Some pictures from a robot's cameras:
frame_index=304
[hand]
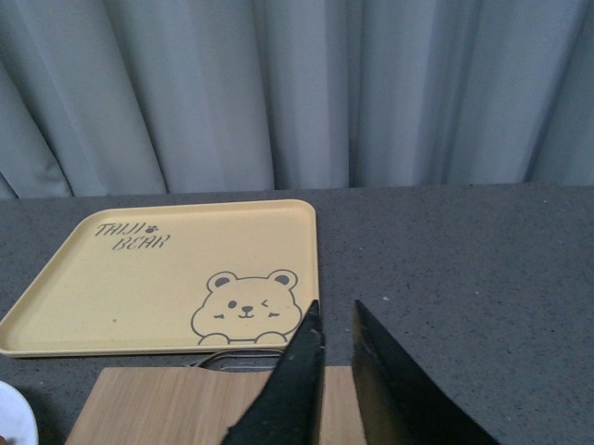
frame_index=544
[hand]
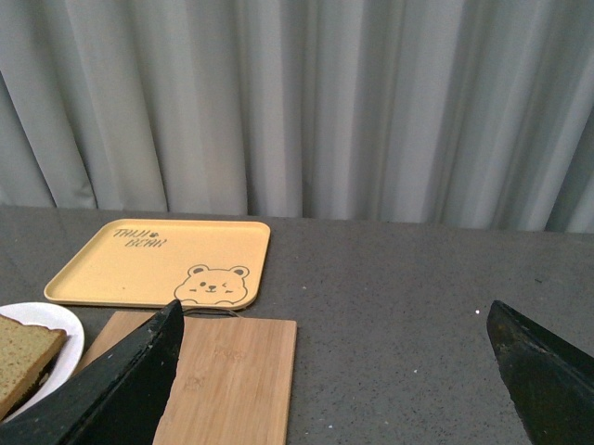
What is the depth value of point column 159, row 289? 53.9 centimetres.
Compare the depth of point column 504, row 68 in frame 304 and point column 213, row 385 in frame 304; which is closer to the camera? Point column 213, row 385 in frame 304.
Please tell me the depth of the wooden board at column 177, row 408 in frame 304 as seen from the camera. 26.7 centimetres.
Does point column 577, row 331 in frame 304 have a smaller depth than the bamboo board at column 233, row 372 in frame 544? Yes.
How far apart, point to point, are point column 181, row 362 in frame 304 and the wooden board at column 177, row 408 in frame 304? 5.3 centimetres.
